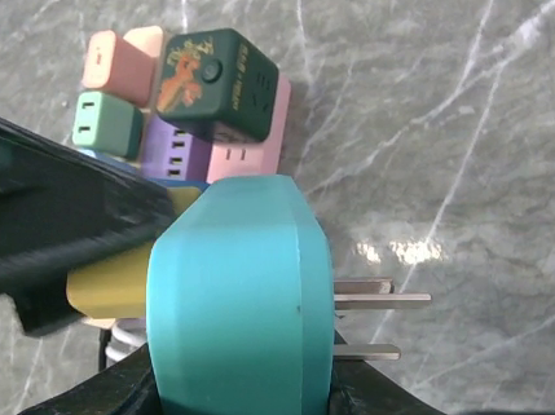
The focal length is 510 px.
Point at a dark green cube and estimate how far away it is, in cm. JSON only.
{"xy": [217, 85], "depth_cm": 30.1}
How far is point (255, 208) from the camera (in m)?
0.106
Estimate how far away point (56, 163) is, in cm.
14.3
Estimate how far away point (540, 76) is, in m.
0.295
